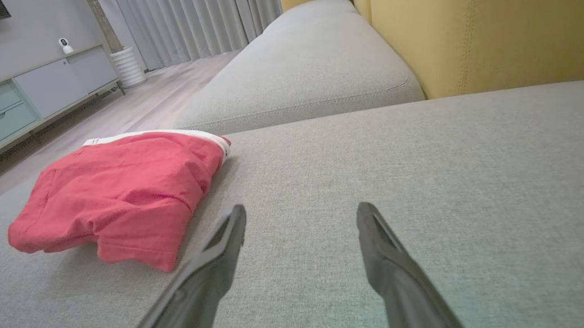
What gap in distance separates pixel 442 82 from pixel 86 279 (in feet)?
1.89

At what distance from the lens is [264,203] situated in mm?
227

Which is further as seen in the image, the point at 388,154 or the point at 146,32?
the point at 146,32

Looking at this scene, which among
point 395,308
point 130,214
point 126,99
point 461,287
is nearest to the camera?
point 395,308

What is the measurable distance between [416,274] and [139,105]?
2.69m

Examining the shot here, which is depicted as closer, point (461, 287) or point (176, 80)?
point (461, 287)

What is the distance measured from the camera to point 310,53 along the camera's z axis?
75.4 cm

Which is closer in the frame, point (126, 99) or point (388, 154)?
point (388, 154)

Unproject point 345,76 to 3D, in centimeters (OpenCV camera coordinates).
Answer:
(10.8, -17.4, 57.2)

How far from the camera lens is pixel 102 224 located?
185 millimetres

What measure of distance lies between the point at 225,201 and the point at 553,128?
0.29 m

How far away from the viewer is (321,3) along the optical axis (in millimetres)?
2033

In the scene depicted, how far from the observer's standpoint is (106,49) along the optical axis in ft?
10.12

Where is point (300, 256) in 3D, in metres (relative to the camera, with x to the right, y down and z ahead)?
(0.005, 0.060, 0.174)

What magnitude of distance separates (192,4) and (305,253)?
3976mm

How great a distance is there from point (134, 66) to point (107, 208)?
361.3cm

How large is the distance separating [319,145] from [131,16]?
13.808ft

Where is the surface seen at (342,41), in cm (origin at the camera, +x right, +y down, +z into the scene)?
(14.1, -33.7, 79.8)

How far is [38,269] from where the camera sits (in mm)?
233

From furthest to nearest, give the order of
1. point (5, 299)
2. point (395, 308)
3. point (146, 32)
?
point (146, 32) → point (5, 299) → point (395, 308)

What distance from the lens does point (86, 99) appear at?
2.51 m

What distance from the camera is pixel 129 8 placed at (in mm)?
3504

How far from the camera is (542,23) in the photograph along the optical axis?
1.258 ft
